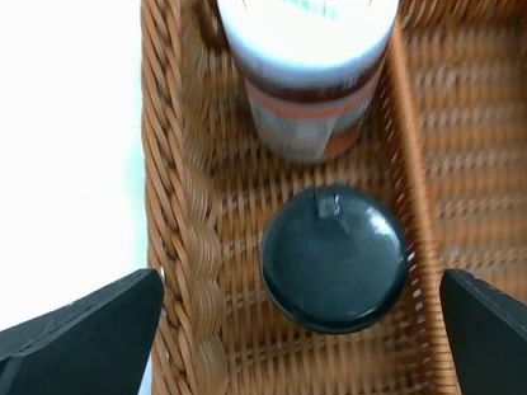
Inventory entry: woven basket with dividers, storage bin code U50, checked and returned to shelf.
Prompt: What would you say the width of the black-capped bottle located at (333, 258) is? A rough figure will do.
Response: Roughly 4cm.

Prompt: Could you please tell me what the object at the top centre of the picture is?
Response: A jar with a lid

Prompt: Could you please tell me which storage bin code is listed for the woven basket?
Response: The storage bin code listed for the woven basket is U50.

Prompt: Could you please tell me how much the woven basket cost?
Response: Sorry, the photo can't show that.

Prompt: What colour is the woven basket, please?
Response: The woven basket is brown.

